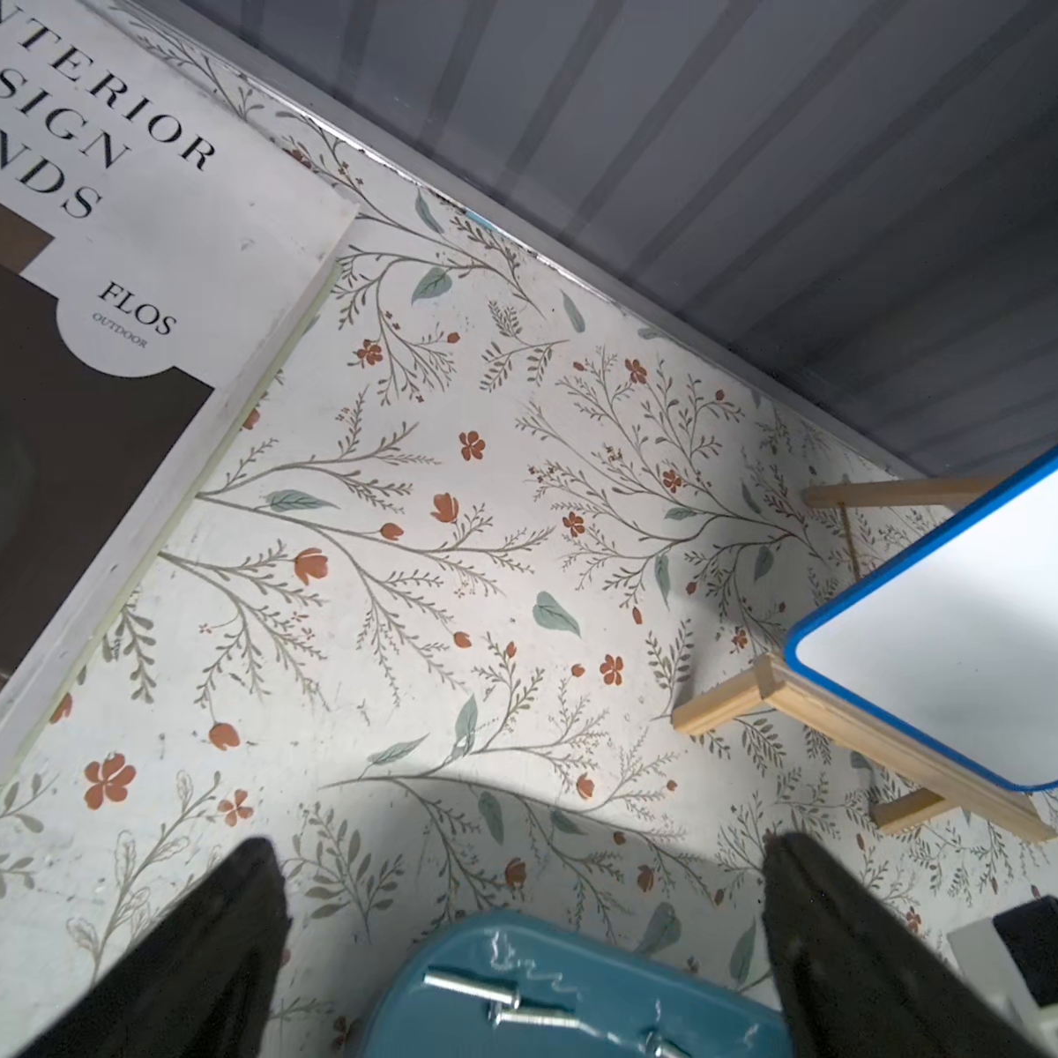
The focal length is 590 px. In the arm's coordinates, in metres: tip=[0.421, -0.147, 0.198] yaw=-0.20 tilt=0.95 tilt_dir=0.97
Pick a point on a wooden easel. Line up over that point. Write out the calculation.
Wooden easel: pixel (769, 685)
Spot straight below the gripper: (311, 813)
Error right in the image ≈ 0.182 m
Error up in the image ≈ 0.049 m
Image right, in the arm's axes = (cos(yaw), sin(yaw)) = (cos(-0.20), sin(-0.20)) = (0.980, -0.199)
Image up, in the arm's axes = (-sin(yaw), cos(yaw)) = (0.199, 0.980)
Move = error right × image right + error up × image up = 0.182 × (0.980, -0.199) + 0.049 × (0.199, 0.980) = (0.188, 0.012) m
New position = tip + move = (0.421, -0.147) + (0.188, 0.012) = (0.609, -0.135) m
Length of the move = √(0.188² + 0.012²) = 0.188 m
Lined up before the move (within 0.02 m)? 0.188 ≥ 0.02, so no
